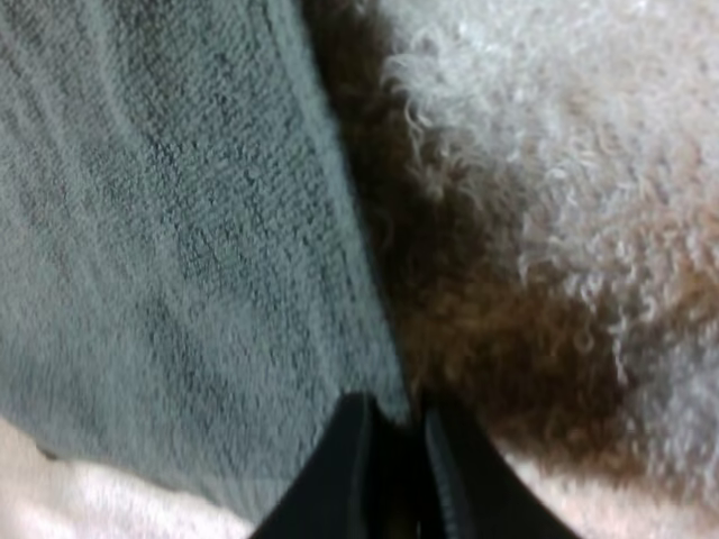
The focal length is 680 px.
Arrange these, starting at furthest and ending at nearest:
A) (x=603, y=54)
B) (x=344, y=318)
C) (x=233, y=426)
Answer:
(x=233, y=426) → (x=344, y=318) → (x=603, y=54)

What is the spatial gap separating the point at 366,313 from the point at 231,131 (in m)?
0.048

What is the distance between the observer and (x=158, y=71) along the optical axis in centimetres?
14.6

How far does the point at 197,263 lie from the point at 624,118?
0.100 metres

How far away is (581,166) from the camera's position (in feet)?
0.363

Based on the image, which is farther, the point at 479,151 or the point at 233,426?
the point at 233,426

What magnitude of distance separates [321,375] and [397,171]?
4.6 centimetres

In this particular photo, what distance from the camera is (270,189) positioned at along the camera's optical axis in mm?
139

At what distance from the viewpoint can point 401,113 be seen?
12.1 cm

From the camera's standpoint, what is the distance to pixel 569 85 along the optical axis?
111mm

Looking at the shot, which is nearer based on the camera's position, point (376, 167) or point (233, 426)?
point (376, 167)

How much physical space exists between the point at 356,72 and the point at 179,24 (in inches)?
1.64

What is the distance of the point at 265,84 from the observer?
131 millimetres

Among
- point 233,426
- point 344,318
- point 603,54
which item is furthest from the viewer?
point 233,426

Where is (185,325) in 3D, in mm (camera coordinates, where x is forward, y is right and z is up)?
(173, -46, -11)

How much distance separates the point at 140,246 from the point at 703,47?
13.4 cm

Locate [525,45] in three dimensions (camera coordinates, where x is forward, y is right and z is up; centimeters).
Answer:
(11.3, 2.6, 3.9)

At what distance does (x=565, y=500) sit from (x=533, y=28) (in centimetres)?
8.2

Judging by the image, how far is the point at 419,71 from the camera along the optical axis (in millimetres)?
119

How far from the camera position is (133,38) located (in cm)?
14.6

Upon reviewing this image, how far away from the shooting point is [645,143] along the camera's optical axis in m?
0.107

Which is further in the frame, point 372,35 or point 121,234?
point 121,234

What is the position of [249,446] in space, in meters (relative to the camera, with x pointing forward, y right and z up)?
(0.170, -0.029, -0.041)
